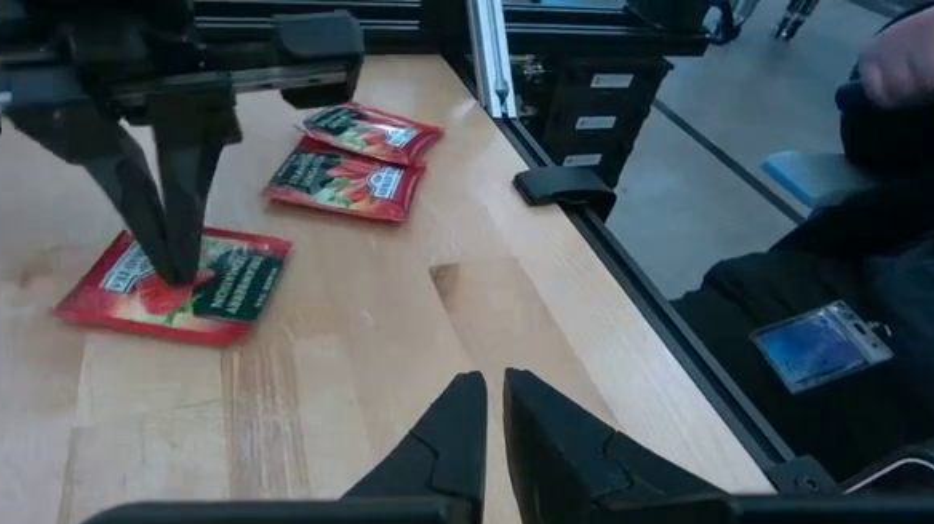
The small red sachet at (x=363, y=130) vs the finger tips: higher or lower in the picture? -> higher
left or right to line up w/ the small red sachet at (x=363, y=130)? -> left
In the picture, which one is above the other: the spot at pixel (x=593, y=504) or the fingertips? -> the fingertips
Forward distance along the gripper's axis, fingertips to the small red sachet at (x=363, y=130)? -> 9.1 inches
